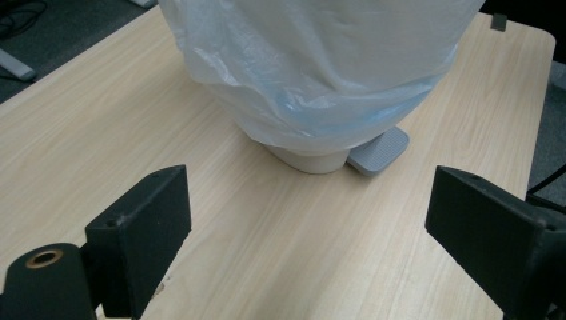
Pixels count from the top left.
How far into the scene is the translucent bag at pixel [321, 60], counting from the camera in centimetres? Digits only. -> 17.9
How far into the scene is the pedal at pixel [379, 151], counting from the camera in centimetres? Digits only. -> 30.0
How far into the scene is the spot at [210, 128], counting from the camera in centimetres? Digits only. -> 35.2
